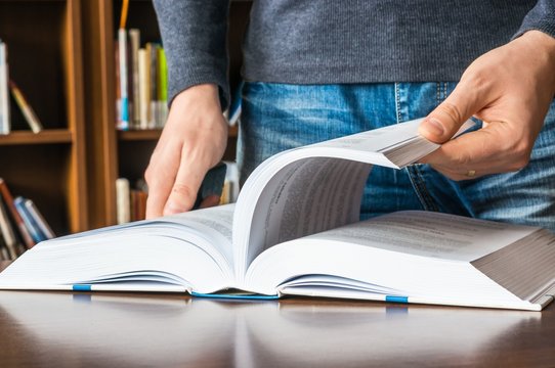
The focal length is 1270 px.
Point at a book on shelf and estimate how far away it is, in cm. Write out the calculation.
Location: (140, 82)
Edges: (134, 29), (144, 128)
Size in pixels = √((144 - 134)² + (128 - 29)²) = 100 px
Physical size ≈ 22.0 cm
Distance from the camera = focal length × physical size / size in pixels = 1270 × 22.0 / 100 = 279.4 cm
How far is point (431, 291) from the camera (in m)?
1.016
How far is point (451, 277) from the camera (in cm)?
100.9
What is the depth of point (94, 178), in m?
2.804
